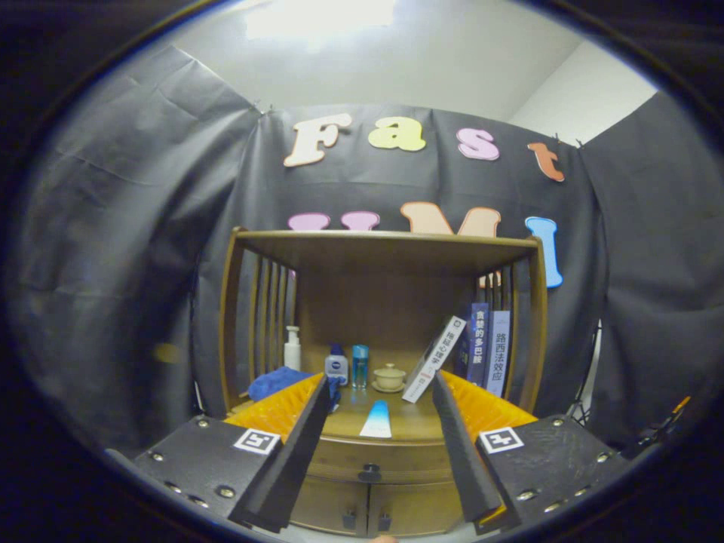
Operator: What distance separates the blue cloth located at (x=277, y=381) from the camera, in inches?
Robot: The camera is 17.7 inches from the blue cloth located at (x=277, y=381).
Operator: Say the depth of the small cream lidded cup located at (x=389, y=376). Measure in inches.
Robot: About 21.3 inches from the camera.
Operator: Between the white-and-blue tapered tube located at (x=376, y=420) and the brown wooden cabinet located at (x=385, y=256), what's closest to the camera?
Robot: It's the white-and-blue tapered tube.
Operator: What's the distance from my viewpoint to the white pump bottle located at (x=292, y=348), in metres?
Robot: It's roughly 0.589 metres from the lens.
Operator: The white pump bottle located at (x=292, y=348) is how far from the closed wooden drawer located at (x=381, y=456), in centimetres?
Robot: Approximately 38.3 centimetres.
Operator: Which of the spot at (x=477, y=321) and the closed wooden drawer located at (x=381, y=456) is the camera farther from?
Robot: It would be the spot at (x=477, y=321).
